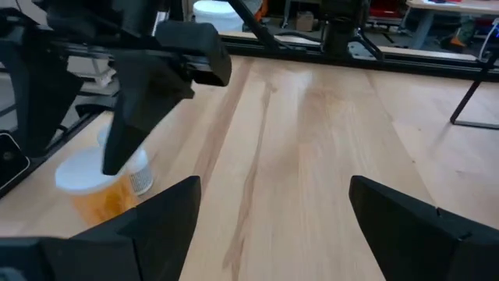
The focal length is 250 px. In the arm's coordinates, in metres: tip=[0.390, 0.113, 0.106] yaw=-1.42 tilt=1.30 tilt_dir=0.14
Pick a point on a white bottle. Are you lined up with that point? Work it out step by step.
White bottle: at (139, 171)
Where the gripper would land, going straight down: below the picture
Offset right in the picture ≈ -0.109 m
Offset up in the picture ≈ 0.089 m
Picture right, in the arm's axes = (cos(yaw), sin(yaw)) = (cos(-1.42), sin(-1.42)) = (0.150, -0.989)
Picture up, in the arm's axes = (-sin(yaw), cos(yaw)) = (0.989, 0.150)
Move = offset right × picture right + offset up × picture up = -0.109 × (0.150, -0.989) + 0.089 × (0.989, 0.150) = (0.072, 0.121) m
New position = tip + move = (0.390, 0.113) + (0.072, 0.121) = (0.462, 0.234) m
Distance to move = √(0.072² + 0.121²) = 0.141 m
Lined up (within 0.02 m)? 0.141 ≥ 0.02, so no
